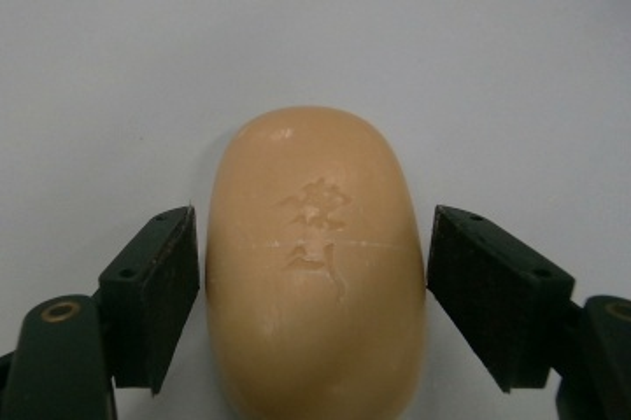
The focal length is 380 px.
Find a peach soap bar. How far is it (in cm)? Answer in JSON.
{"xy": [316, 287], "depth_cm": 7.8}
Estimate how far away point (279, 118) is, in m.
0.10
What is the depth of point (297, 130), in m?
0.10
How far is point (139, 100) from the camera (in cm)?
14.0
